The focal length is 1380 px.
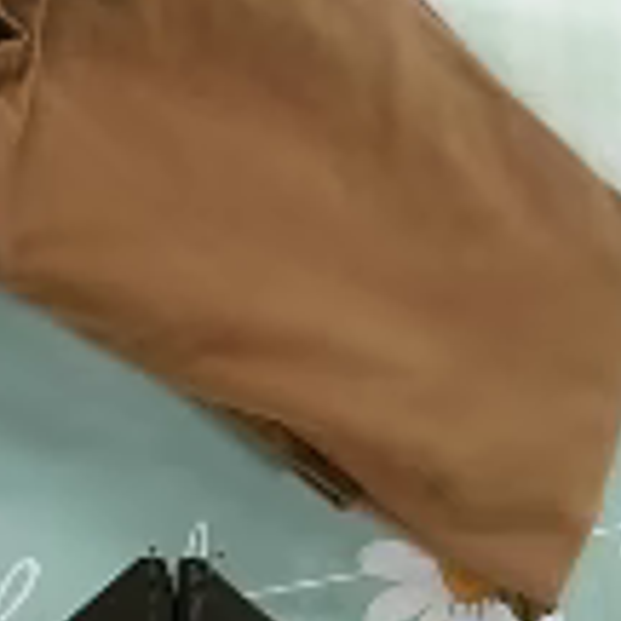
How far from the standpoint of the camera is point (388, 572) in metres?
0.489

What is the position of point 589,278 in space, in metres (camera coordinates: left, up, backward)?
(-0.110, 0.012, -0.559)

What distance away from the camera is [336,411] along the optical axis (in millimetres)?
451

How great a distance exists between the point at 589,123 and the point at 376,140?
0.447ft

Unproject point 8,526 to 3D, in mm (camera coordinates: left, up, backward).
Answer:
(86, -62, -388)

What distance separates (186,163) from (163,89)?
2.4 cm

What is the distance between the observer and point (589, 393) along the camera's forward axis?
549 millimetres

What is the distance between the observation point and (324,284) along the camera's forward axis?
18.38 inches

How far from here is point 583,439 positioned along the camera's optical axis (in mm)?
540

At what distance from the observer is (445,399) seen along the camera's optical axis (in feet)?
1.609

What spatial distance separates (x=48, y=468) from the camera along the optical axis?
15.68 inches

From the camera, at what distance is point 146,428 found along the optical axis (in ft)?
1.390

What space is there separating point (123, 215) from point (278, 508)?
0.113 m

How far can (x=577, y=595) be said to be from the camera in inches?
22.04

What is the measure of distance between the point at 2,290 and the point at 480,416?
0.188 meters

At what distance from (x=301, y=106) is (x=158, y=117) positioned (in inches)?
2.32

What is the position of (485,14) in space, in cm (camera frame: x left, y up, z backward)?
(-6.7, 11.4, -55.1)

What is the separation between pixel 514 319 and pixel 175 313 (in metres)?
0.160
